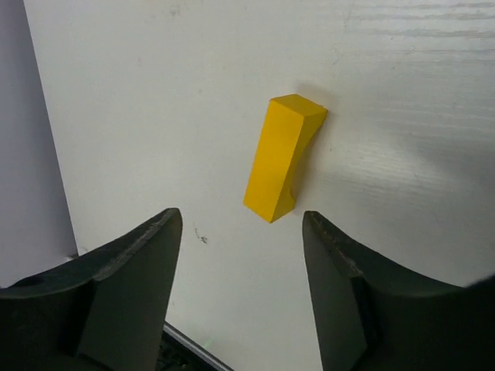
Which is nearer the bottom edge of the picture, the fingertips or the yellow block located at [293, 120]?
The fingertips are nearer the bottom of the picture than the yellow block located at [293, 120].
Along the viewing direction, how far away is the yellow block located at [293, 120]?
Depth: 19.4 centimetres.
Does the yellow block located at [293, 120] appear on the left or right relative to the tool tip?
Easy: right.
